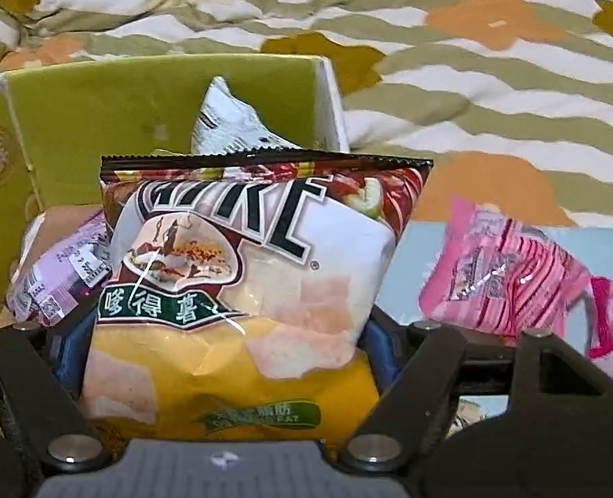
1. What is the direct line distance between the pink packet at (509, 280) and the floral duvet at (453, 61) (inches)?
Just about 23.3 inches.
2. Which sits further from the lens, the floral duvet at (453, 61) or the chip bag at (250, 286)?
It would be the floral duvet.
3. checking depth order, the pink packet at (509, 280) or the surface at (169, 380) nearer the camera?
The surface at (169, 380) is nearer.
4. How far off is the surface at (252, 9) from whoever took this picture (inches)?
The surface at (252, 9) sits about 35.4 inches away.
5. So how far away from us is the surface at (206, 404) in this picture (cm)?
10.1 centimetres or so.
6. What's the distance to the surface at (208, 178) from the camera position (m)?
About 0.125 metres from the camera.
